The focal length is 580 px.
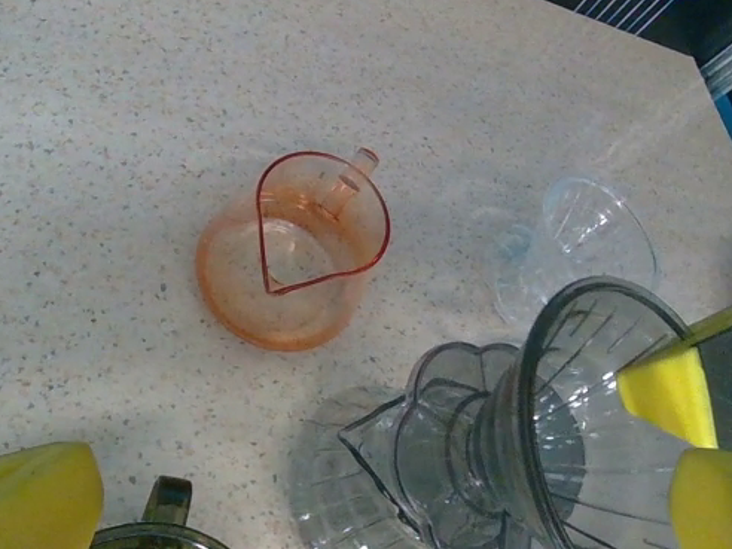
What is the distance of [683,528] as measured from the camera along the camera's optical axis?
3.54 inches

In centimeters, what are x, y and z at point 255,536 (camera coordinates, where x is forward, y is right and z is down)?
(30.2, -5.7, 13.6)

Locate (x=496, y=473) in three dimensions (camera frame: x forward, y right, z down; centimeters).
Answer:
(18.3, 4.1, 6.3)

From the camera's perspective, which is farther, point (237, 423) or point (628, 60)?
point (628, 60)

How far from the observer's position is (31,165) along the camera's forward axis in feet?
1.086

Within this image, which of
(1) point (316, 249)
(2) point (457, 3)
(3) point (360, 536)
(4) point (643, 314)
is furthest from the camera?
(2) point (457, 3)

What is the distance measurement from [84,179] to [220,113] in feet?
0.350

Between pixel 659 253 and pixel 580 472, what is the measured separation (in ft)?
1.343

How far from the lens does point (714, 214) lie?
64.8 cm

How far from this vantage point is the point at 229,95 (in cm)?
41.4

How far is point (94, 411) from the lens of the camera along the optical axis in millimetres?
293

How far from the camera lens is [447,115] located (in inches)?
20.18

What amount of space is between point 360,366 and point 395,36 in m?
0.319

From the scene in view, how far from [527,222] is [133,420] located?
350 mm

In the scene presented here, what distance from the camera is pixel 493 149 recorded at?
520mm

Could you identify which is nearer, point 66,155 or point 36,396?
point 36,396

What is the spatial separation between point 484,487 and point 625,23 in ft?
2.393

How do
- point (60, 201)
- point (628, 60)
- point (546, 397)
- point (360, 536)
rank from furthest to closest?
point (628, 60) > point (60, 201) > point (360, 536) > point (546, 397)

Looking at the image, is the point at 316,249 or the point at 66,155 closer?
the point at 66,155

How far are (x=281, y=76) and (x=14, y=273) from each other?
0.784 feet

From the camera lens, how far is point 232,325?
33.7 centimetres

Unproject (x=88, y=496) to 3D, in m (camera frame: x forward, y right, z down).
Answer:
(0.093, -0.044, 0.035)

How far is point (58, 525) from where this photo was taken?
8.5 centimetres
